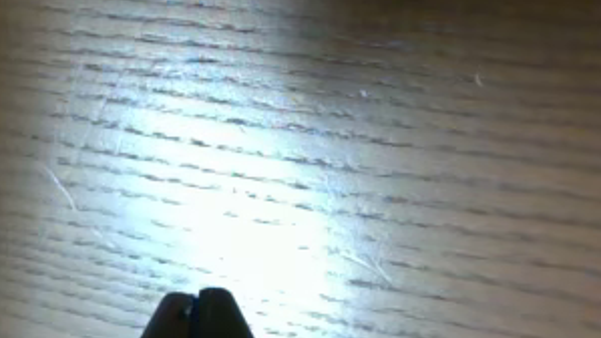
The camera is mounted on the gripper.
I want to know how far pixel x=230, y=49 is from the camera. approximately 12.5 cm
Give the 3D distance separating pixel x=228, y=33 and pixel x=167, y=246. approximately 5.2 cm
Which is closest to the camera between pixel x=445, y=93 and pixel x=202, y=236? pixel x=445, y=93
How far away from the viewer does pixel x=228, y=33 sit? approximately 12.3 cm
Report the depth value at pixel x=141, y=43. approximately 12.6 cm
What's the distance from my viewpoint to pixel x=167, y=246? approximately 14.7 cm
